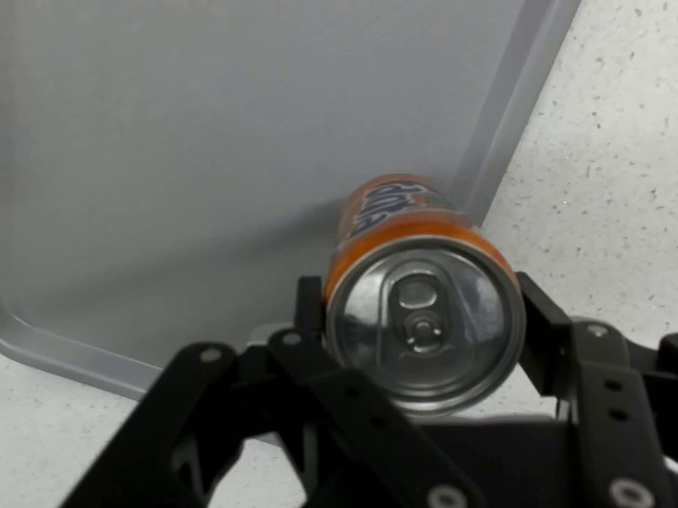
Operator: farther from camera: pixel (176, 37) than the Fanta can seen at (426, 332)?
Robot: yes
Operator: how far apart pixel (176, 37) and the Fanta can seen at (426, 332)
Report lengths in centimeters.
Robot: 20.7 centimeters
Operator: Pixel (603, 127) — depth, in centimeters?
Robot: 26.1 centimeters
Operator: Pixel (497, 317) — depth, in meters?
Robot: 0.147 meters
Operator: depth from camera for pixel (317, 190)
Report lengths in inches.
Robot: 11.3 inches
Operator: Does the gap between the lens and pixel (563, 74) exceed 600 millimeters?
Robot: no
